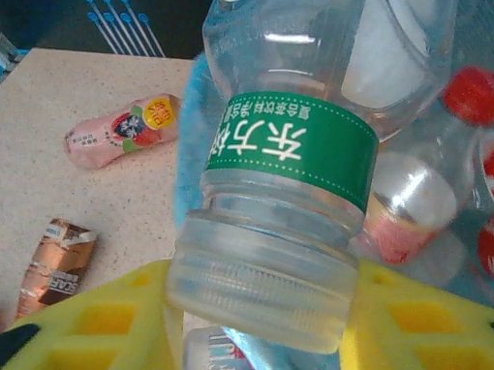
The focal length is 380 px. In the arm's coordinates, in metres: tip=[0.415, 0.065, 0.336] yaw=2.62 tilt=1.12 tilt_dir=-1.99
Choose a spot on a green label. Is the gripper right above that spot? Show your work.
Green label: at (293, 149)
Spot straight below the gripper: (261, 283)
Error right in the picture ≈ 0.014 m
Error up in the picture ≈ 0.018 m
Picture right, in the arm's axes = (cos(yaw), sin(yaw)) = (cos(2.62), sin(2.62)) = (-0.867, 0.498)
Picture up, in the arm's axes = (-sin(yaw), cos(yaw)) = (-0.498, -0.867)
Move = error right * picture right + error up * picture up = 0.014 * (-0.867, 0.498) + 0.018 * (-0.498, -0.867) = (-0.021, -0.009) m
Target = tip + move = (0.415, 0.065) + (-0.021, -0.009) = (0.394, 0.056) m
Length of the move = sqrt((-0.021)^2 + (-0.009)^2) = 0.023 m
Lined up (within 0.02 m)? 0.023 >= 0.02, so no
